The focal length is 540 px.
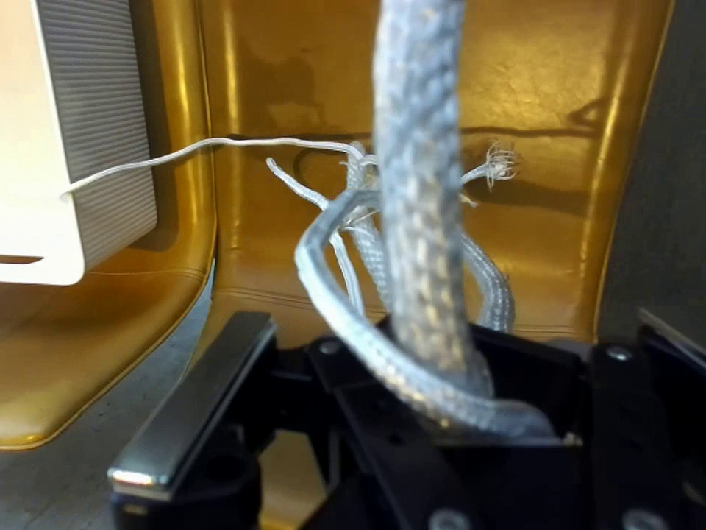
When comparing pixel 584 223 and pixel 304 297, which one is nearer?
pixel 584 223

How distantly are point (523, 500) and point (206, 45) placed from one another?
59.5 cm

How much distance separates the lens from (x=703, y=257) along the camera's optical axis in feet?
4.169

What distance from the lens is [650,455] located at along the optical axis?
0.276ft

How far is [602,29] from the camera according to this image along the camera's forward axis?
50.6cm

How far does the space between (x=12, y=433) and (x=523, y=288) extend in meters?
0.499

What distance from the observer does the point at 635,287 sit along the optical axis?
4.307ft

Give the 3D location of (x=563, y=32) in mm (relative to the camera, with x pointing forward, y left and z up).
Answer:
(514, -195, 217)

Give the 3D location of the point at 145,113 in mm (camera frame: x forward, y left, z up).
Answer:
(608, 239, 174)

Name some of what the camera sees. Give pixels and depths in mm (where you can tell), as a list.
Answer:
- basket (104, 110): 532 mm
- thick rope (416, 147)

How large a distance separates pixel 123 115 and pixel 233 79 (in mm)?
123

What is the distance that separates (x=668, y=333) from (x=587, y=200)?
460 millimetres

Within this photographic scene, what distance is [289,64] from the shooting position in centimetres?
57.4

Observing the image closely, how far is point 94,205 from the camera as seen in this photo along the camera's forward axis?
1.715 feet

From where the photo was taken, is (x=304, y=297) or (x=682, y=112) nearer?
(x=304, y=297)

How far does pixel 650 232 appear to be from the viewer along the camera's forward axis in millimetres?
1271

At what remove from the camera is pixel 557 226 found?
0.563 metres

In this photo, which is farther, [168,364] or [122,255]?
[168,364]
